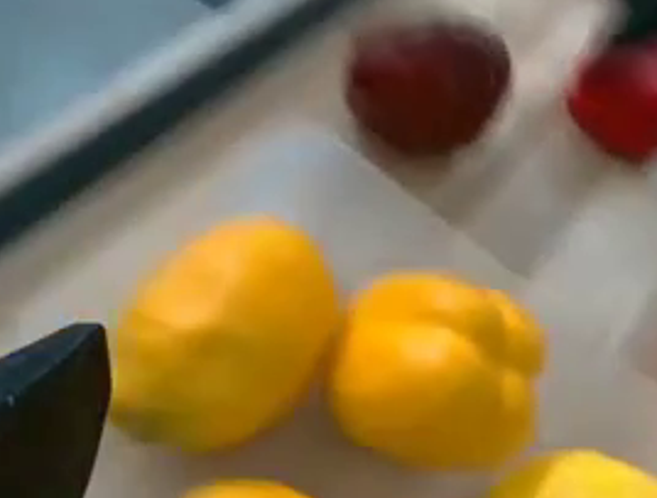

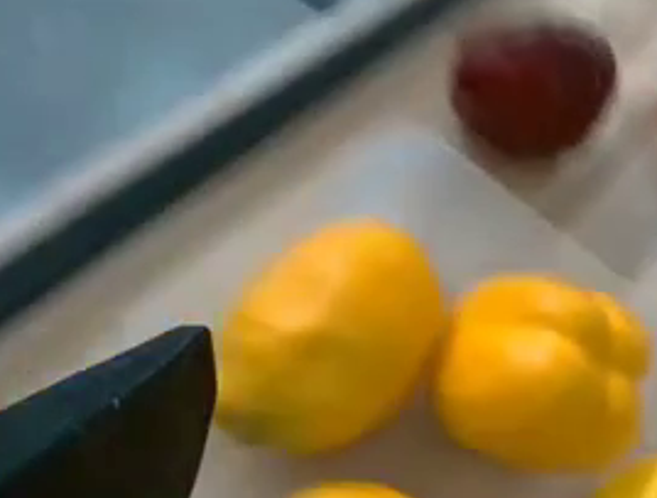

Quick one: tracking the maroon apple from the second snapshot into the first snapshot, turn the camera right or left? left
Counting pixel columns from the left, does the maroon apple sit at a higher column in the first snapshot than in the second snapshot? no
